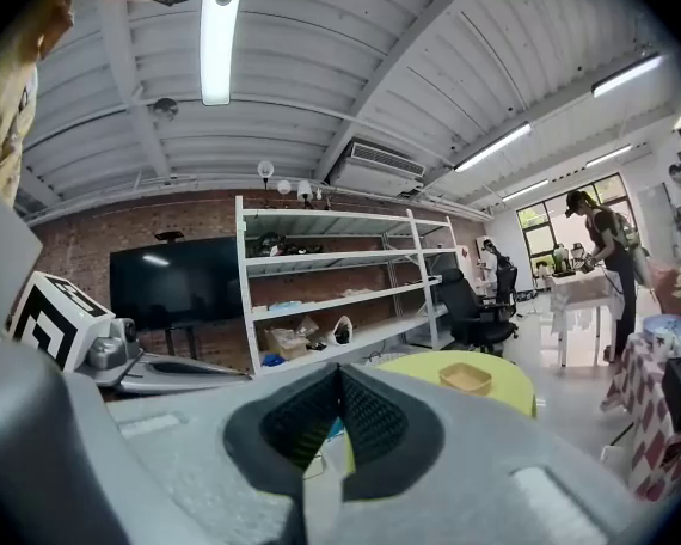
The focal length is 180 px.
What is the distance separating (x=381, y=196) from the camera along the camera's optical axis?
279.0 cm

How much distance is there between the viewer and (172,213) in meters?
1.584

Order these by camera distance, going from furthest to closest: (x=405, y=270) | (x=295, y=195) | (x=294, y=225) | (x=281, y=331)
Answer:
(x=405, y=270) > (x=295, y=195) > (x=294, y=225) > (x=281, y=331)

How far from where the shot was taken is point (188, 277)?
125.6cm

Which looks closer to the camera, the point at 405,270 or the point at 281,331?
the point at 281,331

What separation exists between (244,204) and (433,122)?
2587 millimetres

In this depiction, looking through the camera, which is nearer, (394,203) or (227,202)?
(227,202)

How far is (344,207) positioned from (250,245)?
4.835 ft

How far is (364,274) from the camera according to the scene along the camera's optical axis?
2575mm

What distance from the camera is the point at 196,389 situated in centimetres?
10.1

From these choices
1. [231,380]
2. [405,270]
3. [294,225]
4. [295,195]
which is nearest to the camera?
[231,380]

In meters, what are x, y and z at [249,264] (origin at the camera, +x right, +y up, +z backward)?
(-0.707, 0.061, -1.311)

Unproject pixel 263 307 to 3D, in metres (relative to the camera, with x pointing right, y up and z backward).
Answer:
(-0.639, -0.293, -1.418)

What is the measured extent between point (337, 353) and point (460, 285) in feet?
5.334

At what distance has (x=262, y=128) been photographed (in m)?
1.554

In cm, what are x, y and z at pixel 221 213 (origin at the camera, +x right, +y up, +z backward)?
(-139.8, 70.2, -185.1)

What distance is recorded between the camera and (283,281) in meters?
2.042

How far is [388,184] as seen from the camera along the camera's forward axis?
2.574 metres

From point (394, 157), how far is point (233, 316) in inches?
102.65

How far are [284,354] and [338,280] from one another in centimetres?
125.1

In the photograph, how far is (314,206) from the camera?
2.396m

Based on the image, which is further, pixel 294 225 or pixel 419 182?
pixel 419 182

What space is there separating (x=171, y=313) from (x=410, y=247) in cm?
333.9
